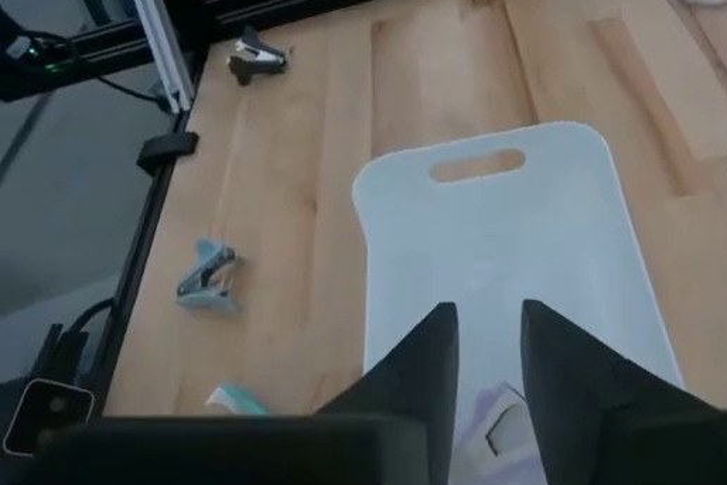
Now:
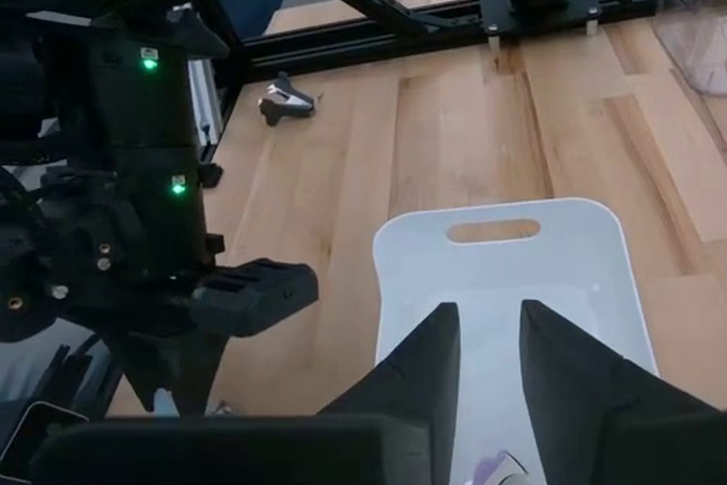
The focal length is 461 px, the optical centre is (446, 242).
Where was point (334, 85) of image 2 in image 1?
[305, 36]
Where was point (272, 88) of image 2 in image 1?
[239, 44]
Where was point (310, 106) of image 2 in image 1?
[282, 61]
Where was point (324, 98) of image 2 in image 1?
[296, 51]
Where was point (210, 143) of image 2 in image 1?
[182, 110]
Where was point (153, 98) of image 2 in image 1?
moved
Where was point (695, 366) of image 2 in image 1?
[693, 287]
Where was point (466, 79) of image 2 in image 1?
[441, 16]
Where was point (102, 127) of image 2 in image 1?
moved
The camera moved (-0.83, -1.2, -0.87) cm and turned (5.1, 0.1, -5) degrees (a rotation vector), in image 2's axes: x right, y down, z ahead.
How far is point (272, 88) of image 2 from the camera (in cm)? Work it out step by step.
Match in image 1: (239, 44)
Lens distortion: small
Without the rotation = (239, 44) rotated by (-5.1, -0.1, 5) degrees = (261, 74)
Shift in y = 74 - 88 = -14 px
Pixels from centre = 74 - 242 = -168 px
Depth = (focal length * move down - pixels from centre * move ahead) / shift = (461 * (-1.2) - (-168) * (-0.87)) / (-14) = (-553.2 - 146.16) / (-14) = -699.36 / (-14) = 50.0 cm
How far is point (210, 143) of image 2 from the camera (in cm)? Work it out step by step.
Match in image 1: (182, 110)
Lens distortion: small
Without the rotation = (182, 110) rotated by (-5.1, -0.1, 5) degrees = (198, 131)
Shift in x = 198 - 210 = -12 px
Pixels from centre = 198 - 446 = -248 px
Depth = (focal length * move right - pixels from centre * move ahead) / shift = (461 * (-0.83) - (-248) * (-0.87)) / (-12) = (-382.63 - 215.76) / (-12) = -598.39 / (-12) = 49.9 cm
